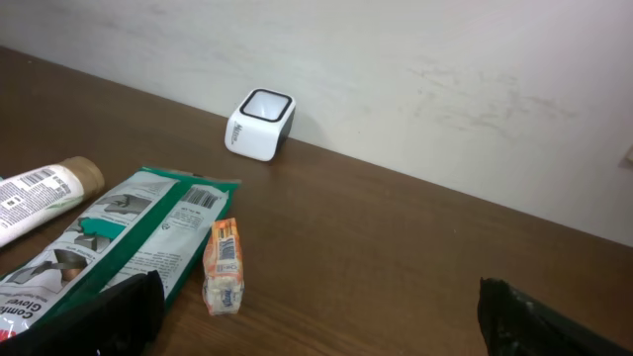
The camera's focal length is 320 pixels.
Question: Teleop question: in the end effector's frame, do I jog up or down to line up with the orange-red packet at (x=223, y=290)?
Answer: Down

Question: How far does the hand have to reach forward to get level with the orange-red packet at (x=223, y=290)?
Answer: 0.126 meters

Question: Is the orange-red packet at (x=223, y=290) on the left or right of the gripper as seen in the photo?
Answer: Left

